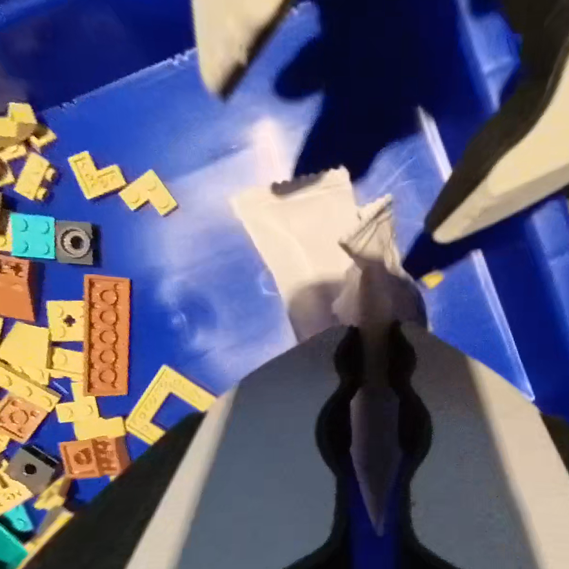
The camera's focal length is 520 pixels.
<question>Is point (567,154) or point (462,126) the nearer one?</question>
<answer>point (567,154)</answer>
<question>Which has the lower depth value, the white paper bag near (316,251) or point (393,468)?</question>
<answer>point (393,468)</answer>
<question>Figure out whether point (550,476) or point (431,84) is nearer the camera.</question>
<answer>point (550,476)</answer>
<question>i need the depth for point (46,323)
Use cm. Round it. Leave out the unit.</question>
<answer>23</answer>
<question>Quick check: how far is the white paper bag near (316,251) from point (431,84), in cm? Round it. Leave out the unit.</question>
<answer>9</answer>
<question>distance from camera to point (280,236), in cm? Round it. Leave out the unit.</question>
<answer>17</answer>
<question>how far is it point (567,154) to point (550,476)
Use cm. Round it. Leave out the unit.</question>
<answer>6</answer>
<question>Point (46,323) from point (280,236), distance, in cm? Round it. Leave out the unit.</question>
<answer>12</answer>
